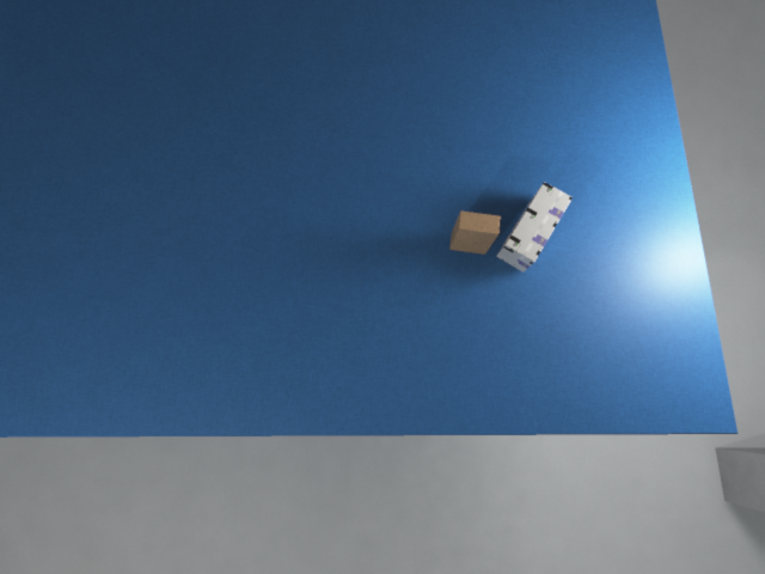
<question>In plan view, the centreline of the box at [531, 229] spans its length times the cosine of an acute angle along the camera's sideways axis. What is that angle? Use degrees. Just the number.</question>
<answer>57</answer>
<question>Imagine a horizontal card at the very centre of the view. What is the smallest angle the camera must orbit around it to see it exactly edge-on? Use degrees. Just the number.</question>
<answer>76</answer>
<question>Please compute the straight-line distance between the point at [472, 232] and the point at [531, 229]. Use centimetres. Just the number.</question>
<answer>11.2</answer>
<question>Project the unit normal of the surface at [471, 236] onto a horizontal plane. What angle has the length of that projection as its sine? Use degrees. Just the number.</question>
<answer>89</answer>
